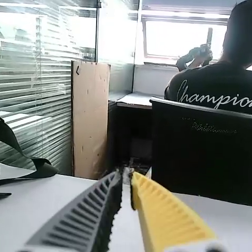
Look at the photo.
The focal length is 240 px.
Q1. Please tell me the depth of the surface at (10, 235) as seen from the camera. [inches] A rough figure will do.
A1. 12

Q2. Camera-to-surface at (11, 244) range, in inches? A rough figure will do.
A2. 12

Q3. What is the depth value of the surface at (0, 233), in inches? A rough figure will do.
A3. 12

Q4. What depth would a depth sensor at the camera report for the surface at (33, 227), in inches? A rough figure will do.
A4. 13

